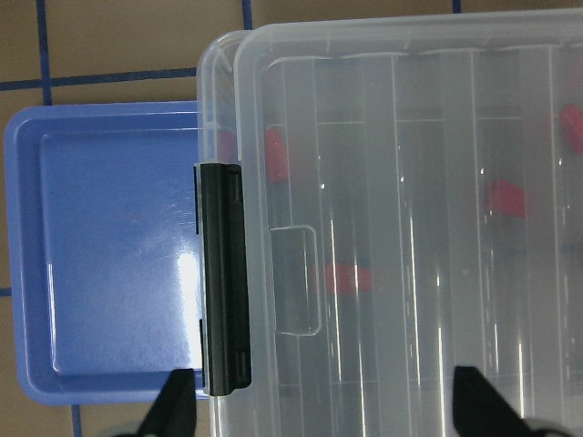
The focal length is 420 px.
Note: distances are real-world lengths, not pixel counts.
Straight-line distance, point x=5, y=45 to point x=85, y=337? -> approx. 351 mm
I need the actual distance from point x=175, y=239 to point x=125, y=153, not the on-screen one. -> approx. 115 mm
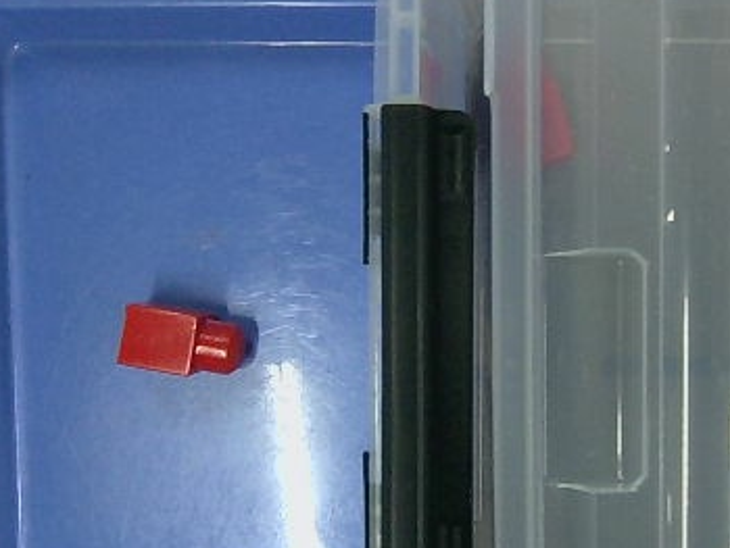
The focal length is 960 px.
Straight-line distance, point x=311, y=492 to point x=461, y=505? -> approx. 189 mm
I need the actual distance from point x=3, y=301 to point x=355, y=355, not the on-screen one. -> approx. 185 mm
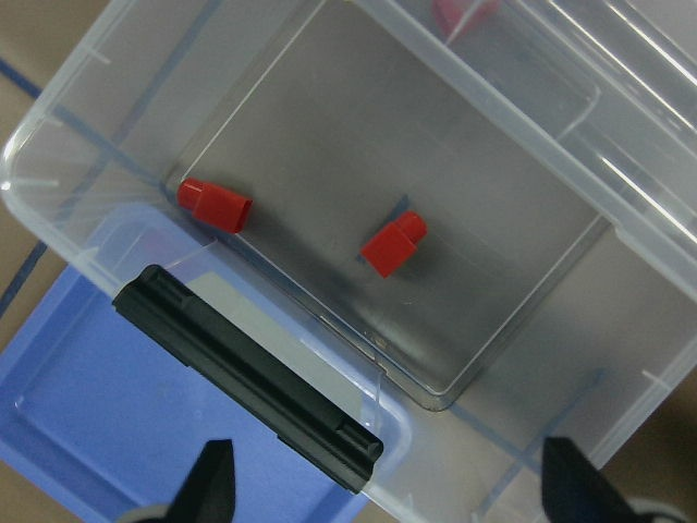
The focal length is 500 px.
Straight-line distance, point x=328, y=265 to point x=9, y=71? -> approx. 327 mm
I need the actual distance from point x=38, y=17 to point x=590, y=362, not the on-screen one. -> approx. 575 mm
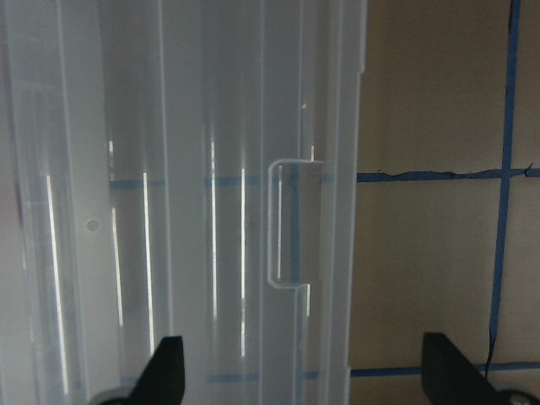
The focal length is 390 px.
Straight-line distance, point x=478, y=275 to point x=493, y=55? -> approx. 247 mm
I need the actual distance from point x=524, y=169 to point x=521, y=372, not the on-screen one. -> approx. 254 mm
